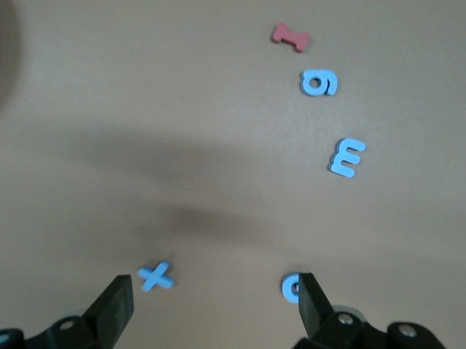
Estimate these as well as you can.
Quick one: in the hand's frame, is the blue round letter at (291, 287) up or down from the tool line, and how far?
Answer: 7.6 centimeters down
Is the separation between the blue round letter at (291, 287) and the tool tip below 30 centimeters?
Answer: yes
